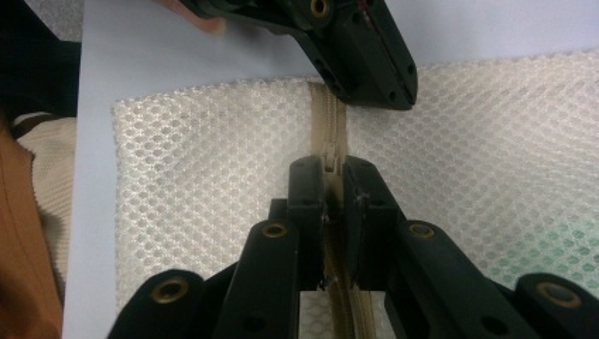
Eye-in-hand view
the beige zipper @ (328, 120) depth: 11 cm
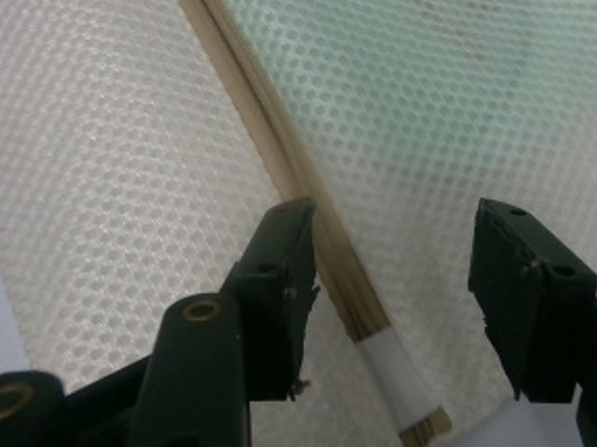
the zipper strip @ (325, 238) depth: 12 cm
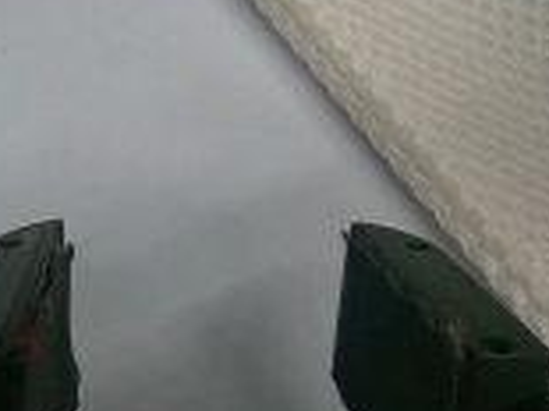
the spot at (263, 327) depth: 13 cm
